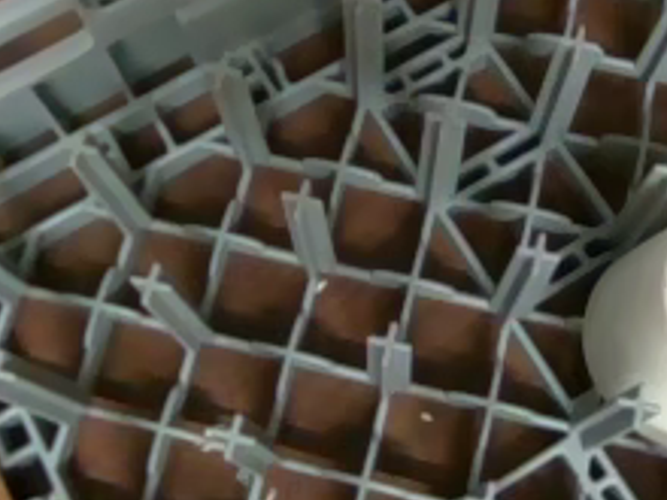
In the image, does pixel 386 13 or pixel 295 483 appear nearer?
pixel 295 483

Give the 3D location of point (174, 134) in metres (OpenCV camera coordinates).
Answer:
(-0.066, -0.049, 0.412)

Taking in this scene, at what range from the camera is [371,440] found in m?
0.374

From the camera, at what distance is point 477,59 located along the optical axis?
0.403 meters

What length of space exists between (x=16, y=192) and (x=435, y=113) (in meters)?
0.175

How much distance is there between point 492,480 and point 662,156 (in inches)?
5.57

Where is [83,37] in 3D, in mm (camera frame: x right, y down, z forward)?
(-91, -78, 358)

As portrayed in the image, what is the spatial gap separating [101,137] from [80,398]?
0.105 meters

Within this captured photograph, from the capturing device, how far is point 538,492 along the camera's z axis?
36.1 centimetres

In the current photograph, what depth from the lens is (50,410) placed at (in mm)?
363

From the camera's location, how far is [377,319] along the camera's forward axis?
0.388 m

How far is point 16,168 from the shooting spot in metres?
0.400

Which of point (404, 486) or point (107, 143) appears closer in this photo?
point (404, 486)

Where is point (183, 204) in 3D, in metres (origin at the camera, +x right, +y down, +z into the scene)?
(-0.061, -0.019, 0.405)

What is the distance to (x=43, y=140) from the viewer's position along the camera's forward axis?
40.4 centimetres

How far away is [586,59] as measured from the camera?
35.1 cm

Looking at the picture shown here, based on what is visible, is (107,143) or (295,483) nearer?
(295,483)

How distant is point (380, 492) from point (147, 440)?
8.9 centimetres

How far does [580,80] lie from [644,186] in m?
0.048

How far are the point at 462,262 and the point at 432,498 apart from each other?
0.089 metres

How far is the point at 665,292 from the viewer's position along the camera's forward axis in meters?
0.282
